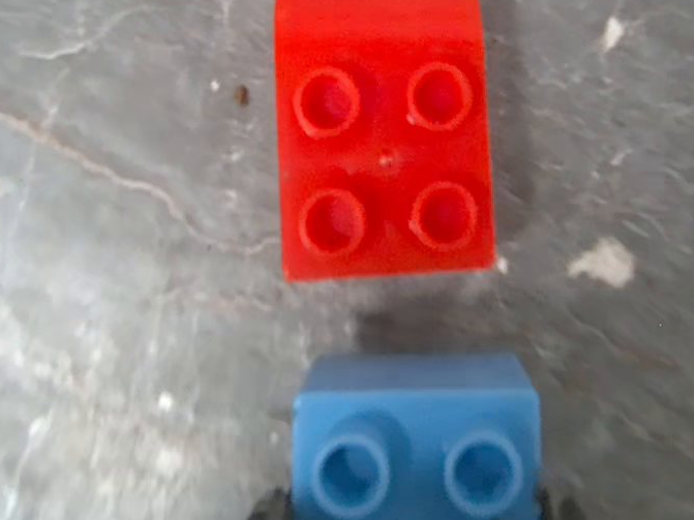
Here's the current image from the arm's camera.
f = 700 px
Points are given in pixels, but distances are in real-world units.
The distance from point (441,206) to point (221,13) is 51 mm.
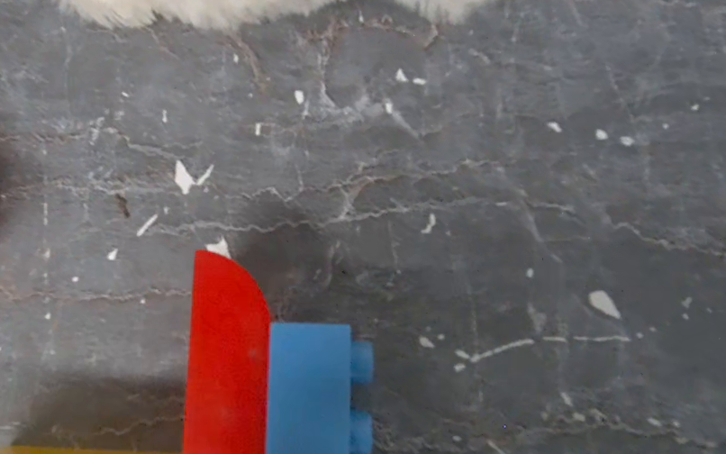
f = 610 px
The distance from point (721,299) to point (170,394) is 155 mm.
